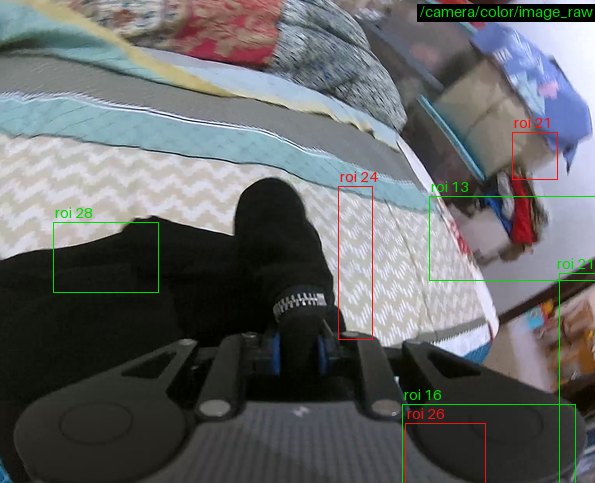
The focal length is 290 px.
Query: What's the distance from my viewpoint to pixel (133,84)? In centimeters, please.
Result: 35
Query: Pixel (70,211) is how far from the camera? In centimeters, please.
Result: 22
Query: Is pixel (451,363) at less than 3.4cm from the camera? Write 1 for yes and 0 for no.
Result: 0
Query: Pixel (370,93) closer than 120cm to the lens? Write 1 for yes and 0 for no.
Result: 1
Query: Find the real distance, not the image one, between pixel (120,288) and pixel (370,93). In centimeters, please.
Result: 77
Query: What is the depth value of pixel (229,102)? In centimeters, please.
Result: 45
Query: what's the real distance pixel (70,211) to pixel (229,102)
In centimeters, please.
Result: 33
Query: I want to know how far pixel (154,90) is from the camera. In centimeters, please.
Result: 37
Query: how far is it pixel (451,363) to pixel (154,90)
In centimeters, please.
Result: 49
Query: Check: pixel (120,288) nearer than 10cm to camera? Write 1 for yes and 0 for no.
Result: 0
